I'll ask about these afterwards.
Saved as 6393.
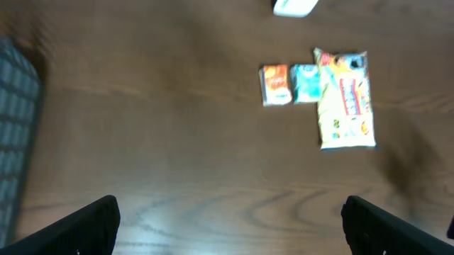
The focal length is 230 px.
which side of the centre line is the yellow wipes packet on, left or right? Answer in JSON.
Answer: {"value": "right"}
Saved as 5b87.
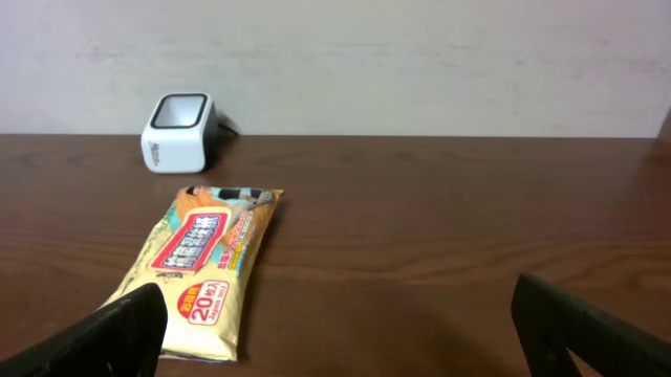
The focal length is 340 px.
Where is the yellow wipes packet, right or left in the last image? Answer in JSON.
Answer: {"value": "left"}
